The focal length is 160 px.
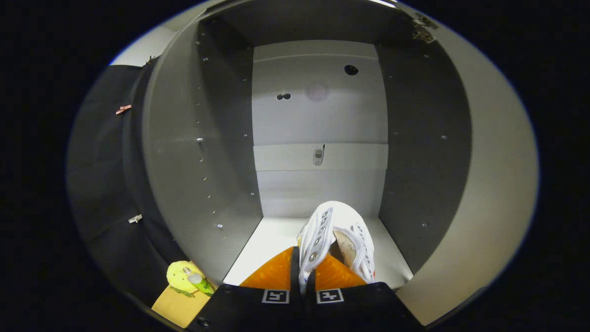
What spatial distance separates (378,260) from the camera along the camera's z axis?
233 millimetres

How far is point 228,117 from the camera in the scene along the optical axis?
10.95 inches

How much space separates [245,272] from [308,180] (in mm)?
284

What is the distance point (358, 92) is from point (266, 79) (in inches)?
9.06

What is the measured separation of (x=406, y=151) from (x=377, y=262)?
10.04 inches

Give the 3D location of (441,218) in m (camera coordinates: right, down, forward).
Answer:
(0.199, 0.077, 0.144)

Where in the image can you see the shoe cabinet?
(320,116)

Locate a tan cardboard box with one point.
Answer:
[178, 303]

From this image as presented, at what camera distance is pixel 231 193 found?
0.945ft

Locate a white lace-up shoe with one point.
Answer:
(338, 236)

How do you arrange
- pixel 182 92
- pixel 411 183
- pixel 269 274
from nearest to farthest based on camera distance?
pixel 269 274 → pixel 182 92 → pixel 411 183

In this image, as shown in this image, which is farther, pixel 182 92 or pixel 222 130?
pixel 222 130

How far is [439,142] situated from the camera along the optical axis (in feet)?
0.522

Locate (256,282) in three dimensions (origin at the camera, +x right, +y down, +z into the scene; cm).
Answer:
(-2.5, 8.0, 7.2)

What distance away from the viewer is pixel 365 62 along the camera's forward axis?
0.311 meters

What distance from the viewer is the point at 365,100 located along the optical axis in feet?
1.118

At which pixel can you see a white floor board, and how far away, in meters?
(275, 240), 0.333 meters

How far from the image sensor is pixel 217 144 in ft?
0.817

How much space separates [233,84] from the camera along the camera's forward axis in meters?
0.284

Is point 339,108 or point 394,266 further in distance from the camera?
point 339,108

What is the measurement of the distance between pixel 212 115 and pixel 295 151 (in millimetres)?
221

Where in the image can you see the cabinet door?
[484,191]
